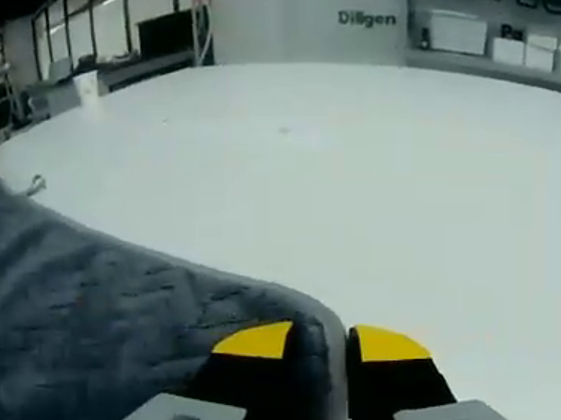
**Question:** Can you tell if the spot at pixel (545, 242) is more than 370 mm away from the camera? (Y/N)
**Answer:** N

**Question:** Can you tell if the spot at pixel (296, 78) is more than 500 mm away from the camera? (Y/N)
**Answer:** Y

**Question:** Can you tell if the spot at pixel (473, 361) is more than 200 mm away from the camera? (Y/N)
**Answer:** N

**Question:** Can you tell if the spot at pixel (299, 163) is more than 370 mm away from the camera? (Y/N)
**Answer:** N

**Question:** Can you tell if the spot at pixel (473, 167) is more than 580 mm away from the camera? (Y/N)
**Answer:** N

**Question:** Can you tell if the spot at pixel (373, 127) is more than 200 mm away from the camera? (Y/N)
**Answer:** Y

